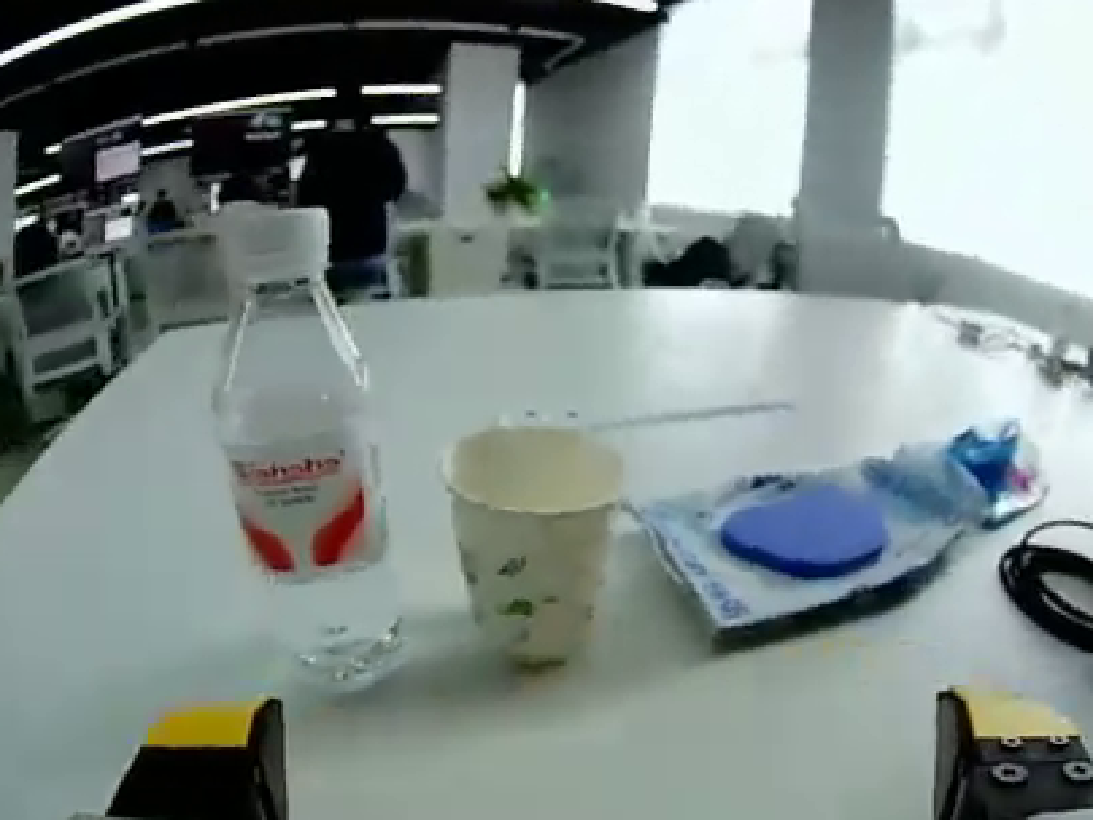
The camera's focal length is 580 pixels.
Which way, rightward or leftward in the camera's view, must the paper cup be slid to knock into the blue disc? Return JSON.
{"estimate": "rightward"}

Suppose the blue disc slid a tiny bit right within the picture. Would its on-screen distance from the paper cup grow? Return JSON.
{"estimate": "yes"}

